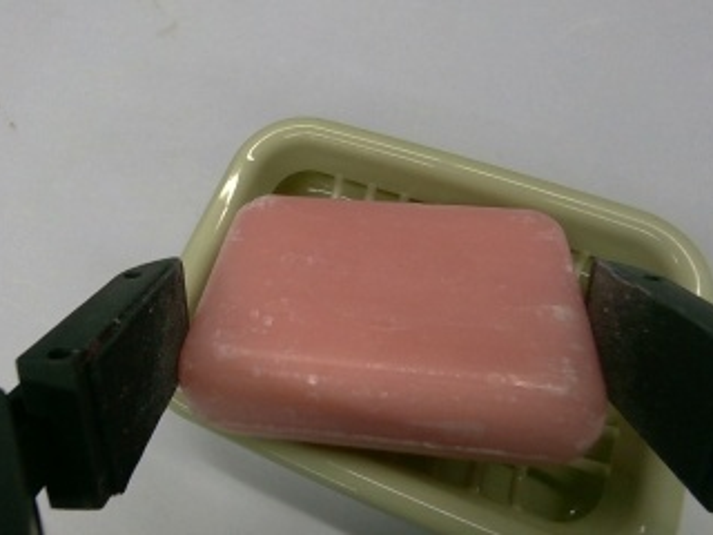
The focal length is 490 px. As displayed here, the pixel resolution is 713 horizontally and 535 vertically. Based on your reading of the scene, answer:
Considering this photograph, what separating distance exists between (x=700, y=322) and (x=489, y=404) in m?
0.03

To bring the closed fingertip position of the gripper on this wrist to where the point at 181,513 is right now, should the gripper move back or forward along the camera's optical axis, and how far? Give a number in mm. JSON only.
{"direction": "forward", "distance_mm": 19}

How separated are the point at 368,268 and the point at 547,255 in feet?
0.11

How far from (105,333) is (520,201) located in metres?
0.10

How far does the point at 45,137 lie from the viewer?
17.9 centimetres

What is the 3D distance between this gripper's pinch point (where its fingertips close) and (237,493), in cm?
7.0

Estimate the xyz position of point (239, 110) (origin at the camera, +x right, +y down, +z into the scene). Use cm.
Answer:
(-4.3, -5.8, 17.6)

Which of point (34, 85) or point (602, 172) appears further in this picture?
point (34, 85)

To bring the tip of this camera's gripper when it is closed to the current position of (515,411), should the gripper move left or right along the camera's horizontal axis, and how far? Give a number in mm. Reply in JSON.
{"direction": "right", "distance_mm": 18}

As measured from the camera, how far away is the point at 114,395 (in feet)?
0.22

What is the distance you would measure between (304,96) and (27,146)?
0.11m

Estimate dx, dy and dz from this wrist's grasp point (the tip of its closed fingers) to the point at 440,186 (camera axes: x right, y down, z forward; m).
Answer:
(0.017, -0.028, 0.016)

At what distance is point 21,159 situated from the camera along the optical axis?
176 mm

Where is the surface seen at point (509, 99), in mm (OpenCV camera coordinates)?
(53, -59, 170)

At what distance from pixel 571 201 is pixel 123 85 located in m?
0.17

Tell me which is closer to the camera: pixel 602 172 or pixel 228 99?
pixel 602 172

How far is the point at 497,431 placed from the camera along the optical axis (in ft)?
0.24

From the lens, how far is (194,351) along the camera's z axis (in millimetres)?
82

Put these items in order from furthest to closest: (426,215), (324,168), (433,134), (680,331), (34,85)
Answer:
1. (34,85)
2. (433,134)
3. (324,168)
4. (426,215)
5. (680,331)

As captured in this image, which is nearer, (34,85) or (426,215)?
(426,215)

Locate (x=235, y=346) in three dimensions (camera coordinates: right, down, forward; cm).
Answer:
(-2.0, 1.3, 7.9)

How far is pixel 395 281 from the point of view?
0.09 metres

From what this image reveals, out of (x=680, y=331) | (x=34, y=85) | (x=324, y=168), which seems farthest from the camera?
(x=34, y=85)

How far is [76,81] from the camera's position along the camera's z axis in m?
0.19

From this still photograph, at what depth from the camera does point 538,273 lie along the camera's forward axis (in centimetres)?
8.7

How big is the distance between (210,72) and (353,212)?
120 mm

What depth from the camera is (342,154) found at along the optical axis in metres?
0.13
